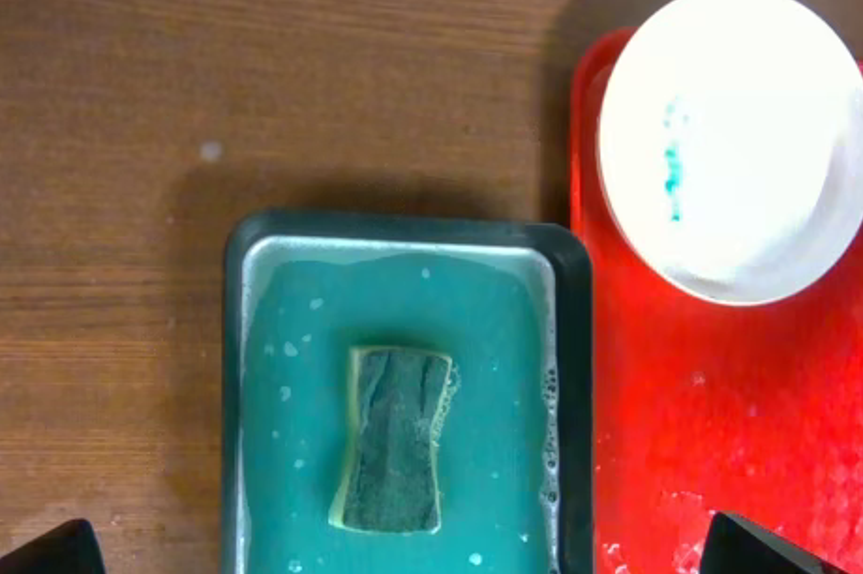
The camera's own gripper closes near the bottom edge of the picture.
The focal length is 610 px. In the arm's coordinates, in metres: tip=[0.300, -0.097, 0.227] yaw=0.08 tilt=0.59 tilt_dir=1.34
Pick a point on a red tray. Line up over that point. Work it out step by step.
Red tray: at (820, 464)
Spot straight below the gripper: (317, 441)
Gap right in the picture ≈ 0.321 m
Gap up in the picture ≈ -0.018 m
Picture right, in the arm's axes = (cos(yaw), sin(yaw)) = (cos(0.08), sin(0.08)) = (0.997, 0.080)
Picture up, in the arm's axes = (-sin(yaw), cos(yaw)) = (-0.080, 0.997)
Move = gap right · picture right + gap up · picture up = 0.321 · (0.997, 0.080) + (-0.018) · (-0.080, 0.997) = (0.321, 0.008) m
Target = tip + move = (0.300, -0.097) + (0.321, 0.008) = (0.621, -0.089) m
Length of the move = √(0.321² + 0.008²) = 0.321 m
Lined up to begin with (within 0.02 m)? 0.321 ≥ 0.02, so no
